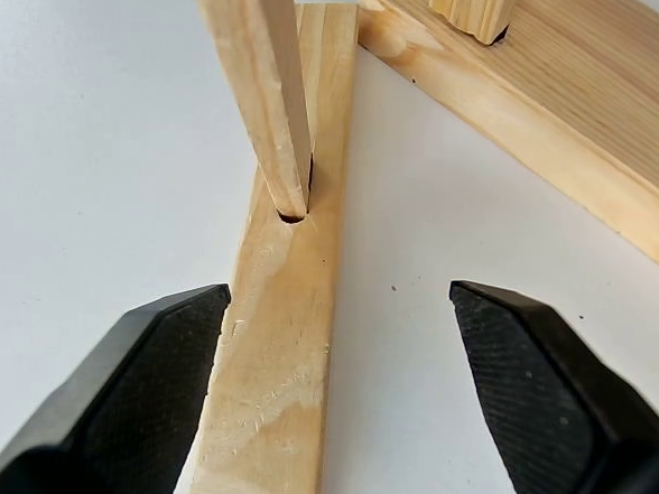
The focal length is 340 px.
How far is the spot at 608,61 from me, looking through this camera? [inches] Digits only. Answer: 7.1
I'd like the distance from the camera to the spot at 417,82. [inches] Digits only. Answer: 7.4
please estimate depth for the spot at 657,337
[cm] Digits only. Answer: 14.2
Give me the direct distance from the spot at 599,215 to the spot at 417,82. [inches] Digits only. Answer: 4.3
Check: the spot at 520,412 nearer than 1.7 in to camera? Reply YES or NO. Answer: NO
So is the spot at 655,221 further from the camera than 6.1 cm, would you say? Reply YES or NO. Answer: YES
